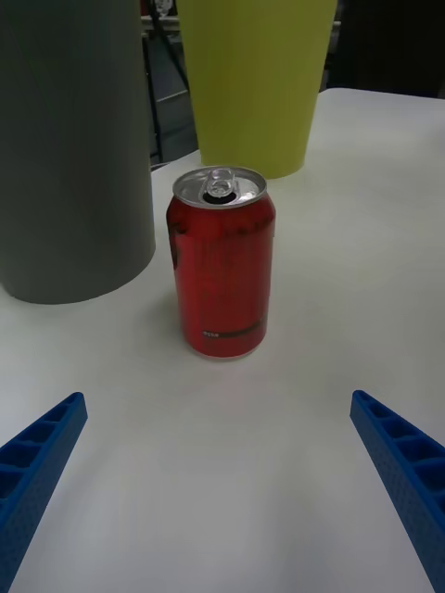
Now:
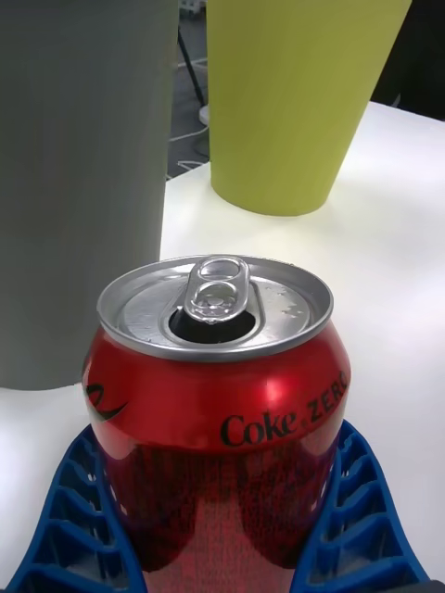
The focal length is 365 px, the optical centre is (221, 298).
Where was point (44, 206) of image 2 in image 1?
[58, 134]
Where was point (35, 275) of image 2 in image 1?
[56, 191]
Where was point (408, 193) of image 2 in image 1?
[376, 152]
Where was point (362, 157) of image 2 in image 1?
[335, 130]
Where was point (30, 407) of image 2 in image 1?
[59, 313]
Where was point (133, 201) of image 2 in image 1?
[120, 136]
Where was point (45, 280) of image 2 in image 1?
[63, 196]
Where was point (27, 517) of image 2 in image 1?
[62, 373]
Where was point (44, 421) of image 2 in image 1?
[70, 320]
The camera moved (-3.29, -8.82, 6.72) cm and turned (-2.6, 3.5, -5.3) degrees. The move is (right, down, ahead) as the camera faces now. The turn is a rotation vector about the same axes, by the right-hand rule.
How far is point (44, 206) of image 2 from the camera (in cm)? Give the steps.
In image 1: (58, 134)
Lens distortion: small
Corrected for the turn = (58, 134) rotated by (2.6, -3.5, 5.3) degrees = (44, 92)
Parallax in y = 92 - 206 = -114 px
Pixels from centre = 92 - 298 = -206 px
Depth = (focal length * move down - pixels from centre * move ahead) / parallax = (365 * (-8.82) - (-206) * 6.72) / (-114) = (-3219.3 - (-1384.32)) / (-114) = -1834.98 / (-114) = 16.1 cm
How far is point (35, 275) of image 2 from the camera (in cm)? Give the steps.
In image 1: (56, 191)
Lens distortion: small
Corrected for the turn = (56, 191) rotated by (2.6, -3.5, 5.3) degrees = (38, 153)
Parallax in y = 153 - 275 = -122 px
Pixels from centre = 153 - 298 = -145 px
Depth = (focal length * move down - pixels from centre * move ahead) / parallax = (365 * (-8.82) - (-145) * 6.72) / (-122) = (-3219.3 - (-974.4)) / (-122) = -2244.9 / (-122) = 18.4 cm
